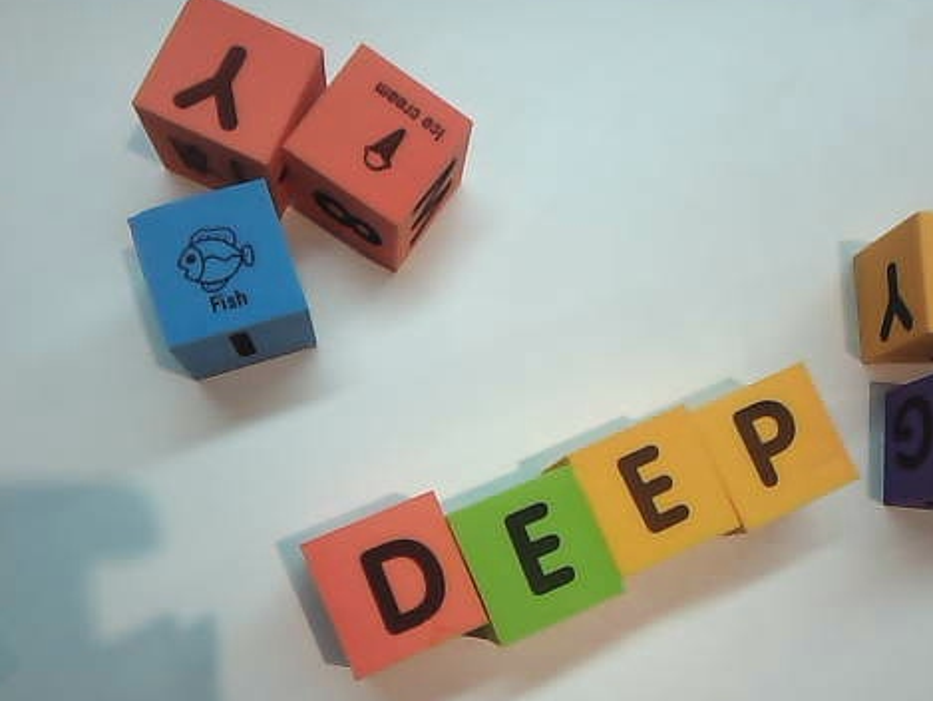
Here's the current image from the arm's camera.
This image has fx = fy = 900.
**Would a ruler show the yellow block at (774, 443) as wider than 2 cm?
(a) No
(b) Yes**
(b)

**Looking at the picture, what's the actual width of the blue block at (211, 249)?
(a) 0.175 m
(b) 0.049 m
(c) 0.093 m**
(b)

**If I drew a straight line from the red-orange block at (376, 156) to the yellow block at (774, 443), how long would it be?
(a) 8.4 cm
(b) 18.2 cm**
(b)

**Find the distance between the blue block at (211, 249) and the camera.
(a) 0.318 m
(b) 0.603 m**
(a)

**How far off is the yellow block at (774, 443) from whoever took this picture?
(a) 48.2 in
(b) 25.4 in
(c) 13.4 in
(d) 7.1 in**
(c)

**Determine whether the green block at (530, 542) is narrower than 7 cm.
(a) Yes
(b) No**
(a)

